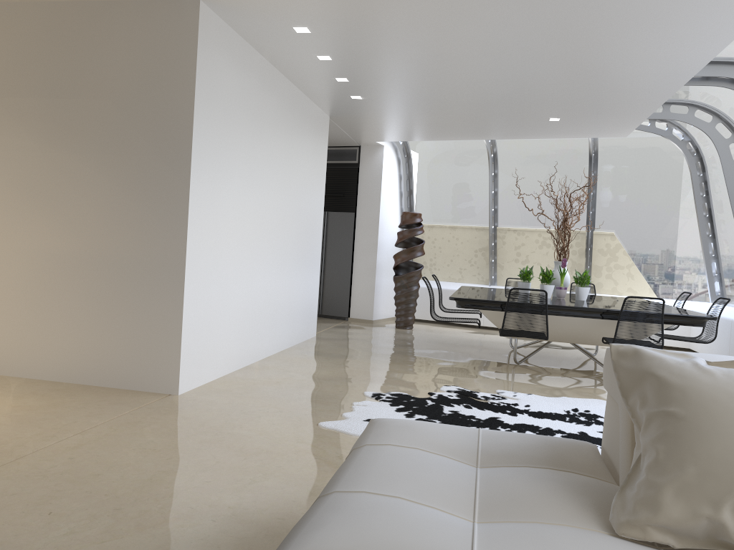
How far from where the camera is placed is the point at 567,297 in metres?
7.76

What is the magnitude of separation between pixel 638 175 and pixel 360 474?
29.5 ft

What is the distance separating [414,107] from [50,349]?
15.5ft

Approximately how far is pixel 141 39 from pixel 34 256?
6.07ft

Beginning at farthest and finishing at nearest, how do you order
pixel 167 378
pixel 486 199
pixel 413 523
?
1. pixel 486 199
2. pixel 167 378
3. pixel 413 523

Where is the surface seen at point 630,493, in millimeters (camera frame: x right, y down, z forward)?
(682, 567, 1645)

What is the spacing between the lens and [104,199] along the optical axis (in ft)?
15.7

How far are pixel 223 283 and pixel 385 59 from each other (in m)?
2.48

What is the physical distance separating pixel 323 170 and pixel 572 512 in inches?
273

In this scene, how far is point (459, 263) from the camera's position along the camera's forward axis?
11169 mm

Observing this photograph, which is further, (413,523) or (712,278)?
(712,278)

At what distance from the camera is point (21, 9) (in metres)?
4.89

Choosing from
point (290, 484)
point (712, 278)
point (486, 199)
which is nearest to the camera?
point (290, 484)

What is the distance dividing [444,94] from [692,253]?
5.19 metres

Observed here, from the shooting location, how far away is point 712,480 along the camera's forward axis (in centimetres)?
151

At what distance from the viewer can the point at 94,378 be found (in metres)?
4.84

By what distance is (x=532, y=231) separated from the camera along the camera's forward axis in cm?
1046

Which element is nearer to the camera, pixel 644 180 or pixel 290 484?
pixel 290 484

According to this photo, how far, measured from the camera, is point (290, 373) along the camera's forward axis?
19.1 ft

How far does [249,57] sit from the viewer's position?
5.57 m

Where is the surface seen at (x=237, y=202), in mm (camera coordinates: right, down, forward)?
(-1129, -635, 5546)

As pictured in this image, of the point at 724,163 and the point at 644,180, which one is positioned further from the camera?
the point at 644,180

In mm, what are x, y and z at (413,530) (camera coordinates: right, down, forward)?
(111, 607, 1509)
